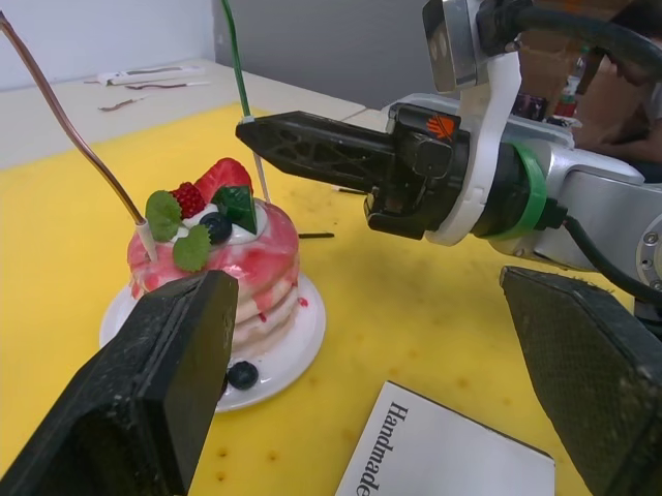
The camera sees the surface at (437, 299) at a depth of 281 millimeters.
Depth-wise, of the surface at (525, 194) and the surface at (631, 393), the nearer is the surface at (631, 393).
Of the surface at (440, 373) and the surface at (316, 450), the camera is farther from the surface at (440, 373).
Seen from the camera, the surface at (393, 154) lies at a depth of 189 millimeters.
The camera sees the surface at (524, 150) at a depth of 191 millimeters.
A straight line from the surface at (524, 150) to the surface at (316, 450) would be 168 millimeters long.
